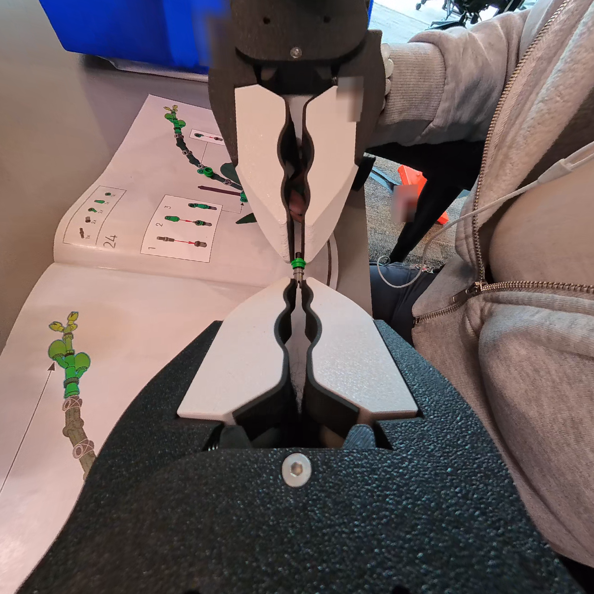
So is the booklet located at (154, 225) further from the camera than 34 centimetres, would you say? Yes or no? no
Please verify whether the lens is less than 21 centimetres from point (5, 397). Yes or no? yes
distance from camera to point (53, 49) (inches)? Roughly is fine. 9 inches
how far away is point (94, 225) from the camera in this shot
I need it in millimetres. 164 millimetres
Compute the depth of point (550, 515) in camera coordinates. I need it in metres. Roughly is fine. 0.16 metres
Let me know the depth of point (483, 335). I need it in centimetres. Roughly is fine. 17 centimetres
